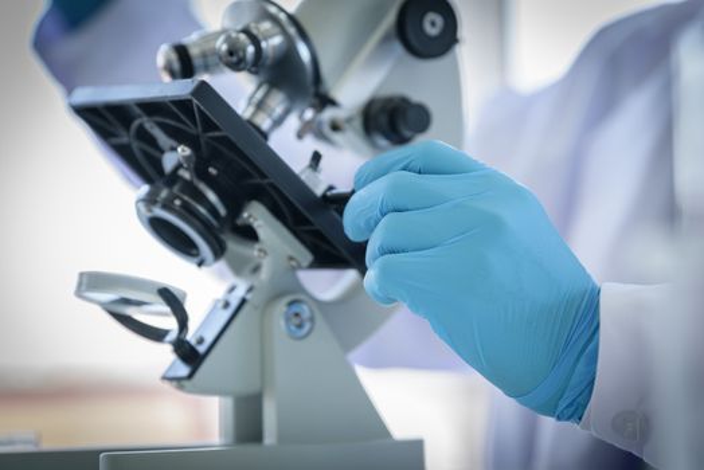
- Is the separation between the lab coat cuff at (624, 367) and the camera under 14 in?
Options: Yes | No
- No
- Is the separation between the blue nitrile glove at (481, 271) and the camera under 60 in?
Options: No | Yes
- Yes
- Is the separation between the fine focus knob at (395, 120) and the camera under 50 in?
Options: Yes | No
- Yes
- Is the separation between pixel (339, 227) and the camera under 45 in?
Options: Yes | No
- Yes
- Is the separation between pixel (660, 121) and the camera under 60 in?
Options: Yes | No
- Yes
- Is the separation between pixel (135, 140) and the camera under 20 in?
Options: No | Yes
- No
